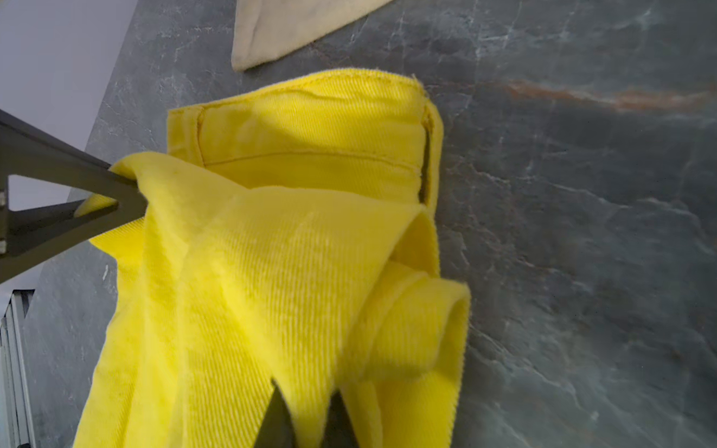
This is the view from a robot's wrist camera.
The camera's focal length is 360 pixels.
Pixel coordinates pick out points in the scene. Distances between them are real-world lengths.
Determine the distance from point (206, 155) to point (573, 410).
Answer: Looks like 178 mm.
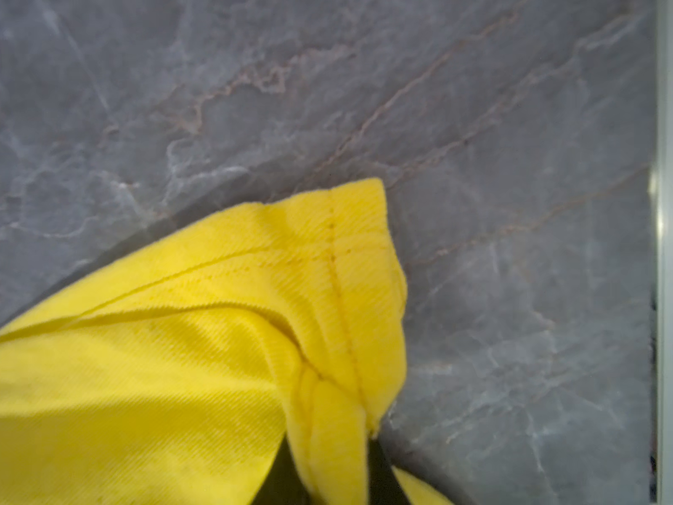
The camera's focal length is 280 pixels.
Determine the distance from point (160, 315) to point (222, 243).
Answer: Looks like 31 mm.
